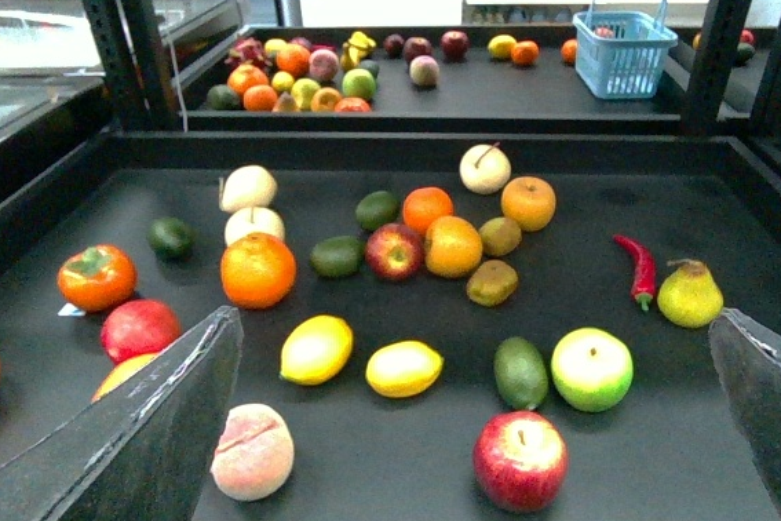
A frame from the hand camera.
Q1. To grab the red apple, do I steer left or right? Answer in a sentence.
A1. In the photo, the red apple is found to the right of the gripper.

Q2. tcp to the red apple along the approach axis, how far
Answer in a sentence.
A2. Only counting the approach direction, the red apple is forward of the fingertip plane by 221 millimeters.

